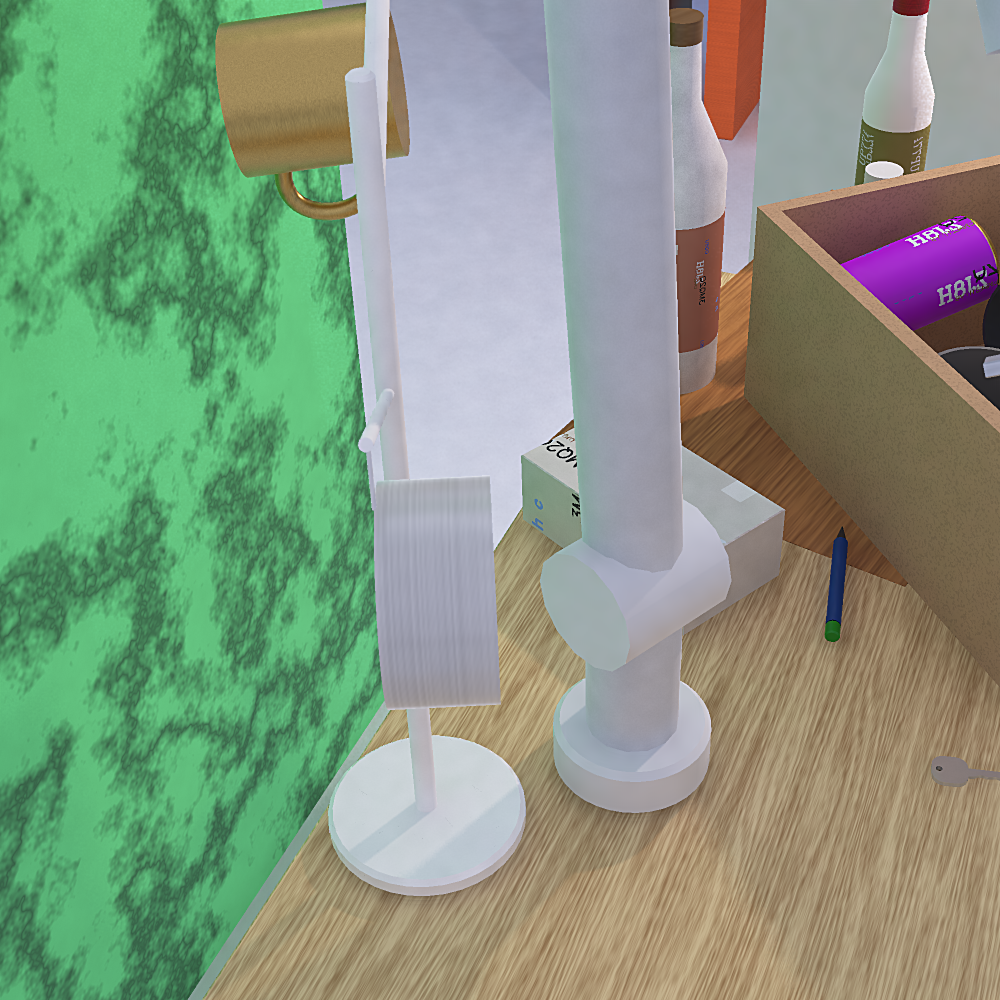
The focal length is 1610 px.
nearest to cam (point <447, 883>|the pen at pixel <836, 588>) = point <447, 883>
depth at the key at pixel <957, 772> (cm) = 97.6
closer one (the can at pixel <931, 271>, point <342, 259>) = can at pixel <931, 271>
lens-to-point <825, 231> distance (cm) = 121.8
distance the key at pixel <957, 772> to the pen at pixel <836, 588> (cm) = 16.9
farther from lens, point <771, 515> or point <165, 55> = point <165, 55>
